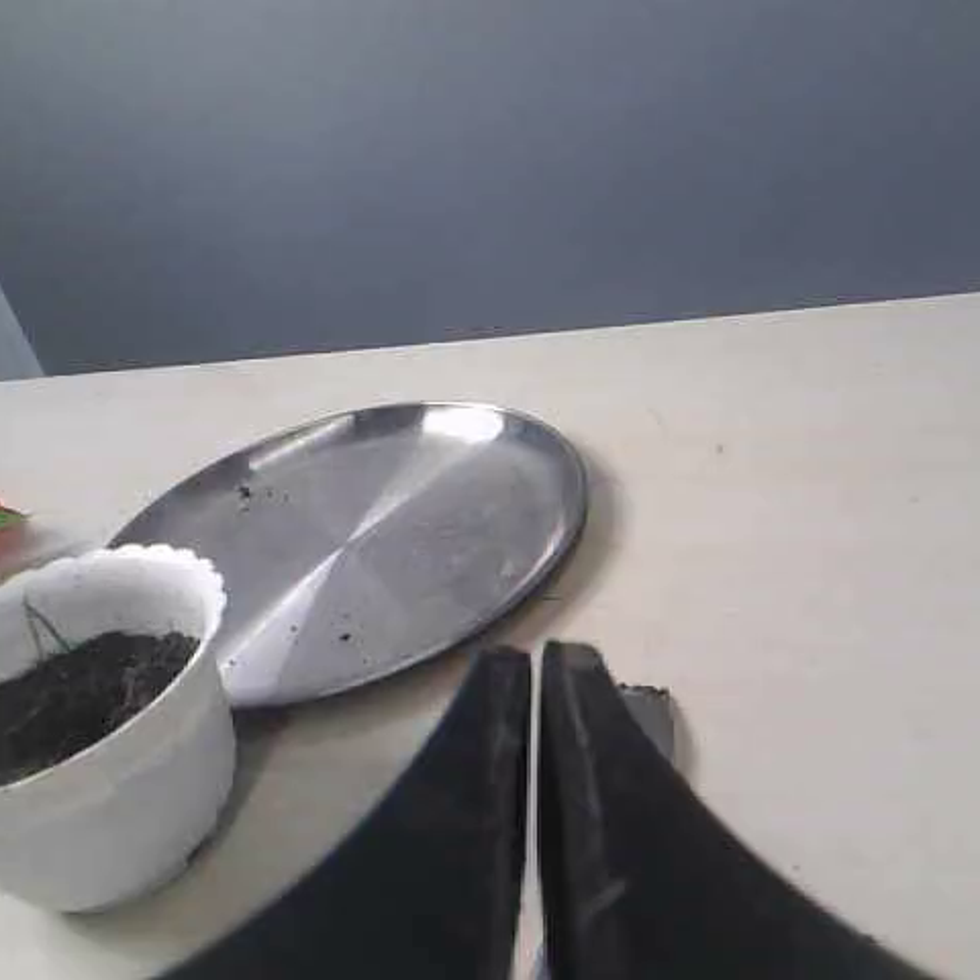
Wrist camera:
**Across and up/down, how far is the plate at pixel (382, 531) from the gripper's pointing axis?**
left 7.7 centimeters, down 15.2 centimeters

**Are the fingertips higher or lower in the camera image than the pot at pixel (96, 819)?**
higher

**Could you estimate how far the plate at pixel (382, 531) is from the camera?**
about 52.1 centimeters

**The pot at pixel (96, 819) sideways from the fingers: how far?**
left 13.7 centimeters

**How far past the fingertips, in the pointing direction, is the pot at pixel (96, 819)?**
about 15.8 centimeters

